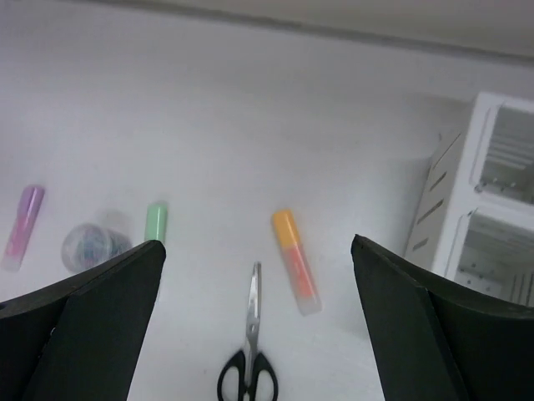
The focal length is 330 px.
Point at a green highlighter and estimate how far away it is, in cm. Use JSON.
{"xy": [156, 212], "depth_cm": 41.1}
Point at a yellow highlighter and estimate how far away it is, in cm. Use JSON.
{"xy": [309, 301], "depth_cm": 35.6}
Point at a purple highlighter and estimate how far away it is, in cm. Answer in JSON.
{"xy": [32, 195], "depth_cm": 45.7}
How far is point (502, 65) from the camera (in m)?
0.41
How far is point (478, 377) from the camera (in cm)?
6.2
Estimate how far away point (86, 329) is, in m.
0.09
